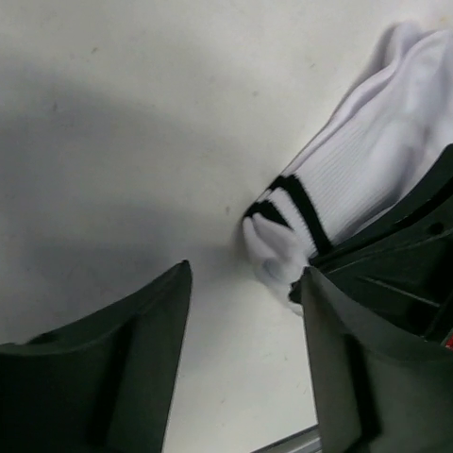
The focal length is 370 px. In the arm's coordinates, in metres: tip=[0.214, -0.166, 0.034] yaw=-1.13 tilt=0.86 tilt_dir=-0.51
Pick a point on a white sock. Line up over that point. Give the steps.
White sock: pixel (419, 106)
Spot straight below the gripper: (208, 250)
Offset right in the image ≈ 0.168 m
Offset up in the image ≈ 0.052 m
Image right, in the arm's axes = (cos(yaw), sin(yaw)) = (cos(-1.13), sin(-1.13)) = (0.427, -0.904)
Image up, in the arm's axes = (-sin(yaw), cos(yaw)) = (0.904, 0.427)
Move = offset right × image right + offset up × image up = 0.168 × (0.427, -0.904) + 0.052 × (0.904, 0.427) = (0.119, -0.130) m
Goal = tip + move = (0.214, -0.166) + (0.119, -0.130) = (0.333, -0.296) m
Distance to move = √(0.119² + (-0.130)²) = 0.176 m
Lined up before the move (within 0.02 m)? 0.176 ≥ 0.02, so no
